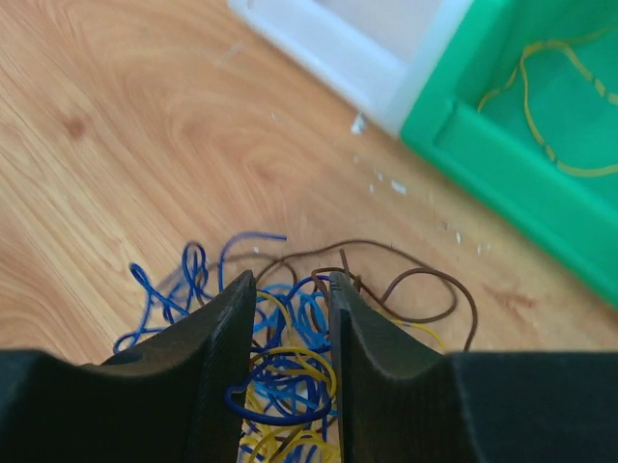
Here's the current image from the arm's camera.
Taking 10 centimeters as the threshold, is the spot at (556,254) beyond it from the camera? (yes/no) Yes
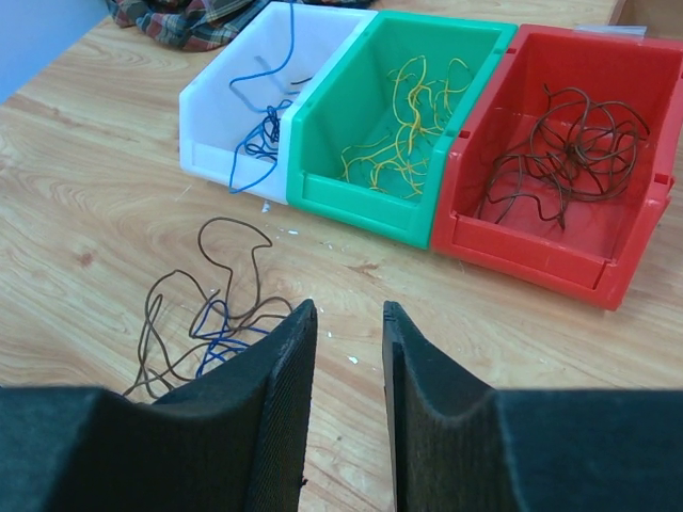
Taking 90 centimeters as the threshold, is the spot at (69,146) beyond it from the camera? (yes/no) No
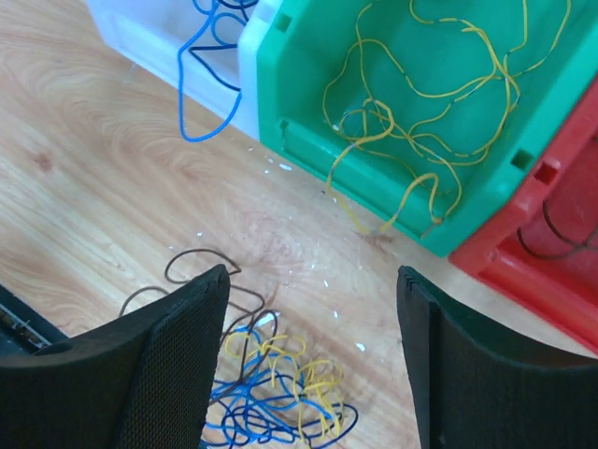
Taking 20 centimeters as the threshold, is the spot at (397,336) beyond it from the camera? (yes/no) Yes
